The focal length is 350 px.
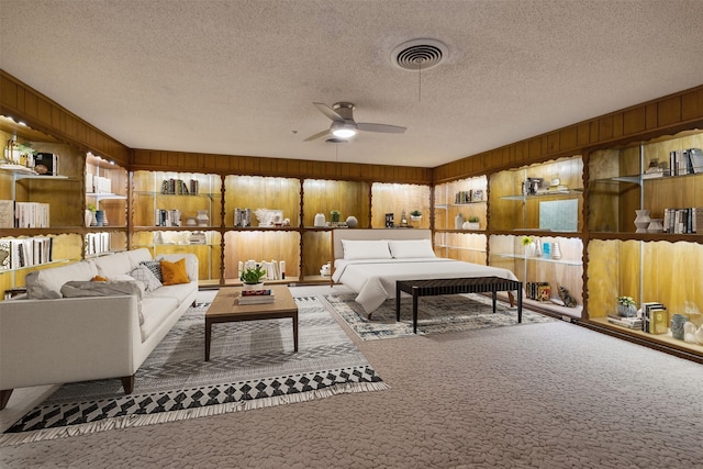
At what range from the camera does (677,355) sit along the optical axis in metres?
3.44

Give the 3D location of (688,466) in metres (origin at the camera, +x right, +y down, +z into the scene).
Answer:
(1.76, 1.21, 1.84)

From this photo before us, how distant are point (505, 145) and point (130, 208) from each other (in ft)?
21.5

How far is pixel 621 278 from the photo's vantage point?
4582 mm

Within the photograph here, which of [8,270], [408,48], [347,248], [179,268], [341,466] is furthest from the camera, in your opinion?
[347,248]

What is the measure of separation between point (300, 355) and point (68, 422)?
1.69 m

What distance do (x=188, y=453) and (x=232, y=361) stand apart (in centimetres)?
124

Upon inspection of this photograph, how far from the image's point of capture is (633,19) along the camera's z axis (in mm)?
2270

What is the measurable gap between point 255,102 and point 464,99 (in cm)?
226

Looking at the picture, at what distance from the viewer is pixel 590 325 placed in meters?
4.36

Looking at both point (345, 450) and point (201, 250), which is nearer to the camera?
point (345, 450)

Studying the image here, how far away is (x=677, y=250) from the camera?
4.02m

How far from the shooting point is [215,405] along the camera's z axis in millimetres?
2420

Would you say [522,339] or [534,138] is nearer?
[522,339]

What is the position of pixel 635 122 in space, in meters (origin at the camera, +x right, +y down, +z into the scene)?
(3.13, -1.23, 3.88)

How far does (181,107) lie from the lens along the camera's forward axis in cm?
404

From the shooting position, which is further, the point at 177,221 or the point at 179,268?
the point at 177,221

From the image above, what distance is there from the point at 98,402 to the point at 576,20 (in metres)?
4.12

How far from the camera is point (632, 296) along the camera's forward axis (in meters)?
4.46

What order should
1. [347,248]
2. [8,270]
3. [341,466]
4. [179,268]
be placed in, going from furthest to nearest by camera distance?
[347,248] > [179,268] > [8,270] > [341,466]

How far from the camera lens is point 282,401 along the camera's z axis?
2.48 m

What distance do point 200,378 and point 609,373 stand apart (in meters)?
3.39

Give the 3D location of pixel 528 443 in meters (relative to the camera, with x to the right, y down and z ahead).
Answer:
(1.02, 1.20, 2.02)
